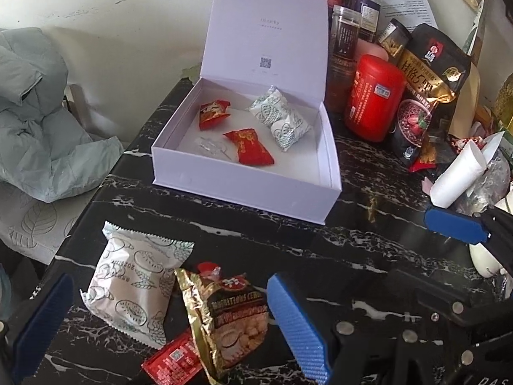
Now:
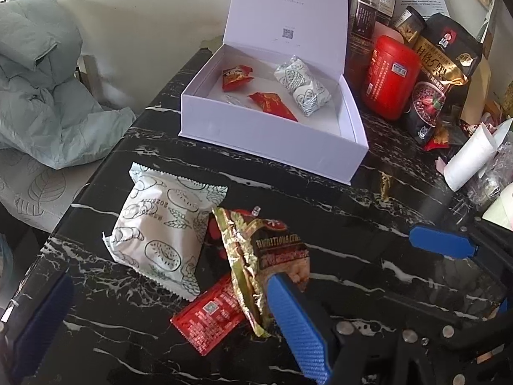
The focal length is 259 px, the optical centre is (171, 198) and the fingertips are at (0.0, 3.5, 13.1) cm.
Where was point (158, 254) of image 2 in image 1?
[126, 311]
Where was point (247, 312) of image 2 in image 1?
[203, 365]
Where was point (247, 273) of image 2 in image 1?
[204, 331]
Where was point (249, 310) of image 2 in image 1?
[205, 364]
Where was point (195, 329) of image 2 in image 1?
[162, 373]
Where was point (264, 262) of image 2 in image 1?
[220, 321]
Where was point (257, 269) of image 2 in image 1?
[212, 328]
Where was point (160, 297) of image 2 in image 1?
[133, 344]
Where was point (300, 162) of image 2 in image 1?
[273, 206]
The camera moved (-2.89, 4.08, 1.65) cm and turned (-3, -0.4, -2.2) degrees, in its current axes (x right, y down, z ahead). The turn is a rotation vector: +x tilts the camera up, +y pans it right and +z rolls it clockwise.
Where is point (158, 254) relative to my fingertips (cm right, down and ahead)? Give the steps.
In image 1: (126, 311)
Lens distortion: too large to triangulate
Depth ≈ 18.6 cm
Right of the camera = (x - centre x) * depth / focal length = (158 - 171) * 18.6 / 259 = -0.9 cm
Down from the camera = (y - centre y) * depth / focal length = (254 - 198) * 18.6 / 259 = 4.0 cm
From the fingertips = (right, down, depth) - fingertips = (-0.9, 4.0, 18.6) - (0.0, 3.5, 13.1) = (-0.9, 0.5, 5.5) cm
Is that point where the fingertips would close? no
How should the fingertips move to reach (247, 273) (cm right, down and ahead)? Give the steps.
In image 1: (204, 331)
Lens distortion: noticeable, but triangulation still works here
Corrected for the turn = (204, 331) rotated by (3, 0.4, 2.2) degrees = (200, 316)
Parallax in x = 200 - 247 = -47 px
Pixels from centre = 200 - 171 = 29 px
Depth = (focal length * move right - pixels from centre * move ahead) / parallax = (259 * (-2.89) - 29 * 1.65) / (-47) = (-748.51 - 47.85) / (-47) = -796.36 / (-47) = 16.9 cm
Right of the camera ≈ 5.3 cm
Down from the camera ≈ 5.2 cm
From the fingertips = (right, down, depth) - fingertips = (5.3, 5.2, 16.9) - (0.0, 3.5, 13.1) = (5.3, 1.7, 3.8) cm
Is that point where the fingertips would close? no
